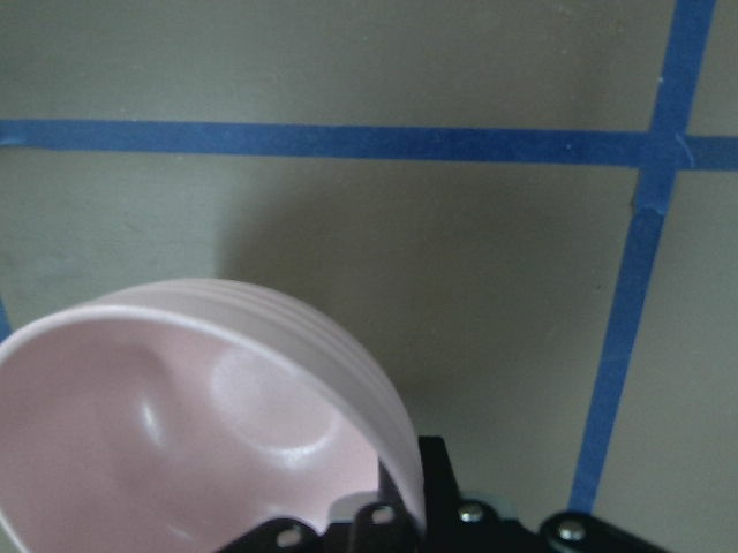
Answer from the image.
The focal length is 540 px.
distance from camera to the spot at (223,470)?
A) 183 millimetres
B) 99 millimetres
A
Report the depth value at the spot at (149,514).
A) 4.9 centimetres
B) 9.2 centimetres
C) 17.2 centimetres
C
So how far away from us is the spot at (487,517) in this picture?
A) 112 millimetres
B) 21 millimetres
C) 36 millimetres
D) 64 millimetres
A
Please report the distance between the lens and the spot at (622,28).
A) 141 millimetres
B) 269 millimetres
A
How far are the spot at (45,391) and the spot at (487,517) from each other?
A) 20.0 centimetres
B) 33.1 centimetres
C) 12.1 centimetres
C
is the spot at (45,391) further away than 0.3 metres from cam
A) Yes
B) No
B
